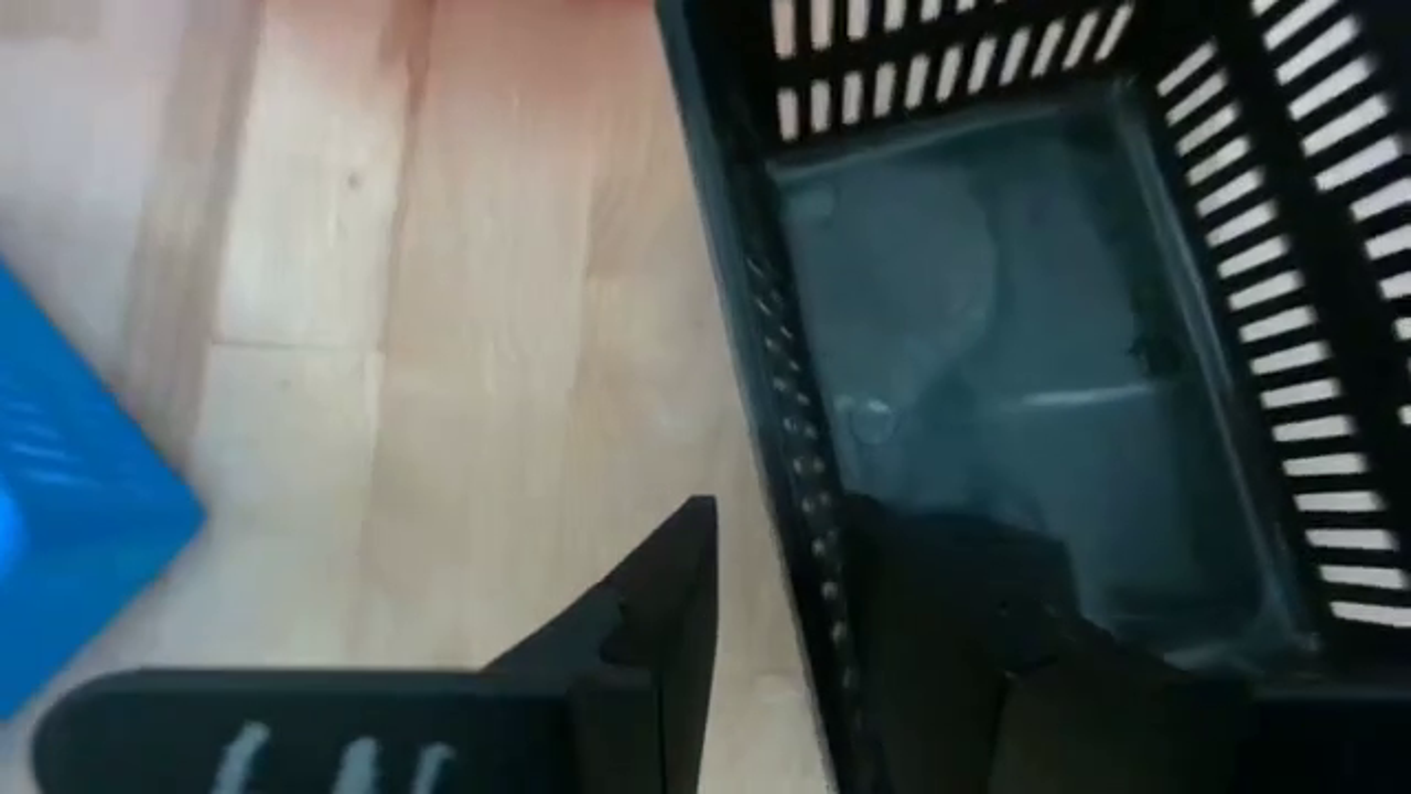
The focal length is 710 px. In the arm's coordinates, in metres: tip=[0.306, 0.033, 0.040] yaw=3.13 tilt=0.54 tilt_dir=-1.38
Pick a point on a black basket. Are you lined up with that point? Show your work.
Black basket: pixel (1054, 199)
Spot straight below the gripper: (777, 524)
Offset right in the picture ≈ 0.061 m
Offset up in the picture ≈ 0.071 m
Picture right, in the arm's axes = (cos(yaw), sin(yaw)) = (cos(3.13), sin(3.13)) = (-1.000, 0.012)
Picture up, in the arm's axes = (-sin(yaw), cos(yaw)) = (-0.012, -1.000)
Move = offset right × picture right + offset up × picture up = 0.061 × (-1.000, 0.012) + 0.071 × (-0.012, -1.000) = (-0.062, -0.070) m
Goal = tip + move = (0.306, 0.033) + (-0.062, -0.070) = (0.244, -0.037) m
Length of the move = √((-0.062)² + (-0.070)²) = 0.094 m
Lined up (within 0.02 m)? 0.094 ≥ 0.02, so no
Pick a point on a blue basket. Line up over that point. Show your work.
Blue basket: pixel (100, 510)
Spot straight below the gripper: (777, 524)
Offset right in the picture ≈ -0.131 m
Offset up in the picture ≈ 0.001 m
Picture right, in the arm's axes = (cos(yaw), sin(yaw)) = (cos(3.13), sin(3.13)) = (-1.000, 0.012)
Picture up, in the arm's axes = (-sin(yaw), cos(yaw)) = (-0.012, -1.000)
Move = offset right × picture right + offset up × picture up = -0.131 × (-1.000, 0.012) + 0.001 × (-0.012, -1.000) = (0.131, -0.003) m
Goal = tip + move = (0.306, 0.033) + (0.131, -0.003) = (0.437, 0.030) m
Length of the move = √(0.131² + (-0.003)²) = 0.131 m
Lined up to begin with (within 0.02 m)? 0.131 ≥ 0.02, so no
